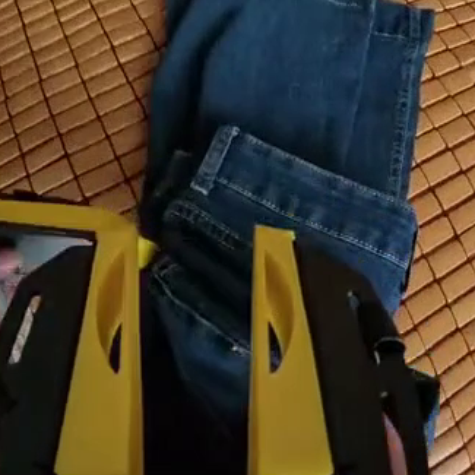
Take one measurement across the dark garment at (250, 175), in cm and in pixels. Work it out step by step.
Physical span ~ 22.7 cm
Endpoints: (147, 167), (405, 187)
Span in pixels = sqrt((405 - 147)**2 + (187 - 167)**2) = 259 px
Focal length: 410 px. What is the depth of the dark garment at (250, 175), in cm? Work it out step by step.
Distance from the camera = focal length * physical span / span in pixels = 410 * 22.7 / 259 = 35.9 cm
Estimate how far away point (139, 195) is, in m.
0.357
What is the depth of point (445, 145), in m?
0.349
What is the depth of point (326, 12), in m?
0.371
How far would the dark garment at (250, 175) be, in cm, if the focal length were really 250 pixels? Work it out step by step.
Distance from the camera = focal length * physical span / span in pixels = 250 * 22.7 / 259 = 21.9 cm
